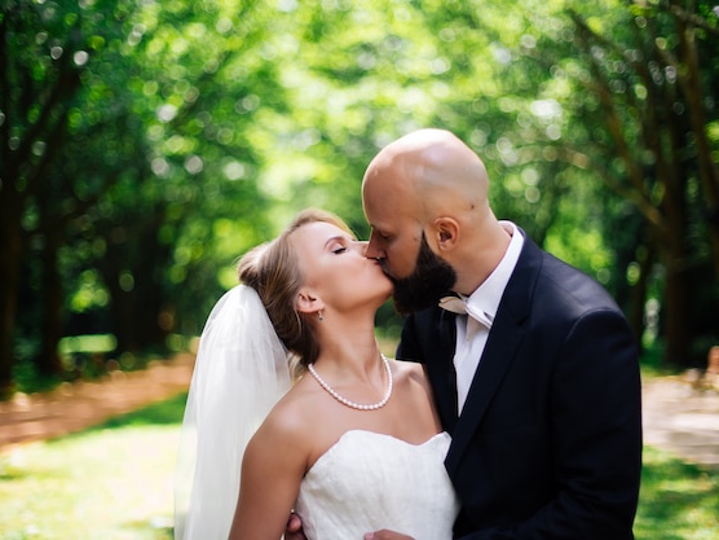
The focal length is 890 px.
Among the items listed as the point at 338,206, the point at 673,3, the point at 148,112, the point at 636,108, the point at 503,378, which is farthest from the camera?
the point at 338,206

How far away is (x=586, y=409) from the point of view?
9.54ft

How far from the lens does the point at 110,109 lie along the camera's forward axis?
14.7 m

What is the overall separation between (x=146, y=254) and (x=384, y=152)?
1213 inches

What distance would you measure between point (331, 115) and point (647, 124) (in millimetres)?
11208

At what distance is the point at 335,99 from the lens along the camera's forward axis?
1054 inches

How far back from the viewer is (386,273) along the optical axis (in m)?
3.50

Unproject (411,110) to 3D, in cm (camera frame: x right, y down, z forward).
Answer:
(153, -465, 2614)

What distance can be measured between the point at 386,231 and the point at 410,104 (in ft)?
74.1

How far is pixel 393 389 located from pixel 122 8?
9.67m

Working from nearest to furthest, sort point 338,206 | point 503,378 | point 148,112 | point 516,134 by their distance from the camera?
point 503,378, point 148,112, point 516,134, point 338,206

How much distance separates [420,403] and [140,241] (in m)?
30.5

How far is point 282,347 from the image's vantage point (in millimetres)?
3796

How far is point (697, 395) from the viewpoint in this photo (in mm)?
16529

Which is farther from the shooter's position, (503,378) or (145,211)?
(145,211)

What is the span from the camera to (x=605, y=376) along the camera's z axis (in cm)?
291

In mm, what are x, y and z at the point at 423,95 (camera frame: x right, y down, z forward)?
(1721, -4692, 24011)

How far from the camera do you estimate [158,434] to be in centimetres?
1391

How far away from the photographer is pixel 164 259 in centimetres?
3416

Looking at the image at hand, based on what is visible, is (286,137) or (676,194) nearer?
(676,194)

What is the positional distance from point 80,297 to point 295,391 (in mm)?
36092

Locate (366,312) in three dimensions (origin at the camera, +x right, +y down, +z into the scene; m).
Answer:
(0.03, 0.17, 3.59)
